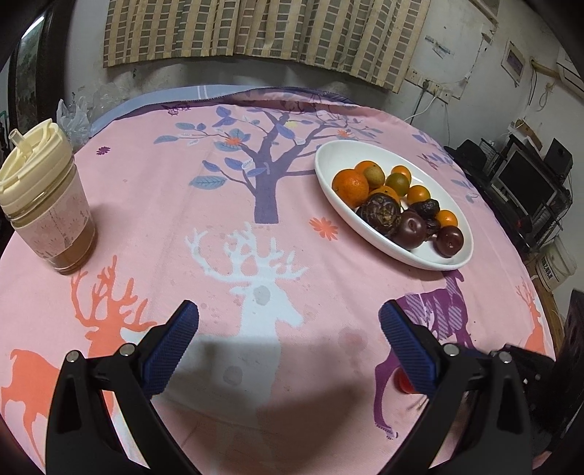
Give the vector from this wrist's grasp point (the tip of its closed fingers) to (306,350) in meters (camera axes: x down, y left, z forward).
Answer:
(0.046, -0.013, 0.020)

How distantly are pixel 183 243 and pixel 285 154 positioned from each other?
20.8 cm

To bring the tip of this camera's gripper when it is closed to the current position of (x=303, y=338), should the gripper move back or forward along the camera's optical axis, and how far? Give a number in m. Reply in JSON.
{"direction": "forward", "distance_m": 0.025}

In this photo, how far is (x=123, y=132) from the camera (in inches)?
11.06

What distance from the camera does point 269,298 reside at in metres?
0.172

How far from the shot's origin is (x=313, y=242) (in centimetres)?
21.5

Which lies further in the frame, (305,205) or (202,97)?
(202,97)

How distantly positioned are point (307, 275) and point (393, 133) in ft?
1.834

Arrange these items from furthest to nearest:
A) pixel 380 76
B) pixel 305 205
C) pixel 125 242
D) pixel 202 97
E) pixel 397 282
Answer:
pixel 380 76 > pixel 202 97 > pixel 305 205 > pixel 397 282 > pixel 125 242

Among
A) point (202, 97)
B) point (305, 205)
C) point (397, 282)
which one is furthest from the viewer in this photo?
point (202, 97)

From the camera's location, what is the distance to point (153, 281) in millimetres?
154

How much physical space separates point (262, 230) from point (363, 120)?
0.527 meters

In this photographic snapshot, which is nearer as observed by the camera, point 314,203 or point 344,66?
point 314,203

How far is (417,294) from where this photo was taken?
20.2cm

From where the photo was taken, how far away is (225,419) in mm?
105

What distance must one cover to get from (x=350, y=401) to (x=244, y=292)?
11.8 centimetres

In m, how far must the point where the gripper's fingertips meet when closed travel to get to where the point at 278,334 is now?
0.042

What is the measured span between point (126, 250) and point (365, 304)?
219 millimetres

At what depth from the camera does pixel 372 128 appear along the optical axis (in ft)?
1.724

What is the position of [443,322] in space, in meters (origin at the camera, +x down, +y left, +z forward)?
(0.087, -0.165, 0.187)

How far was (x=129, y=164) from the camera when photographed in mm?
234

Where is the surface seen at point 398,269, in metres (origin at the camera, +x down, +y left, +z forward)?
(0.030, -0.115, 0.216)

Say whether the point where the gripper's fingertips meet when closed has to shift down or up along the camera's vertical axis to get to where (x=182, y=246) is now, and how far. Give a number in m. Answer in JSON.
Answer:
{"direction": "up", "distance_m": 0.029}

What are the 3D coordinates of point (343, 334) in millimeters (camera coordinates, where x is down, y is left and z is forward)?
(74, -43, 164)

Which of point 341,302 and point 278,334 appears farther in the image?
point 341,302

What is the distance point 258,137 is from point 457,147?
55.99 inches

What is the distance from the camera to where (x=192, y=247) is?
0.605 feet
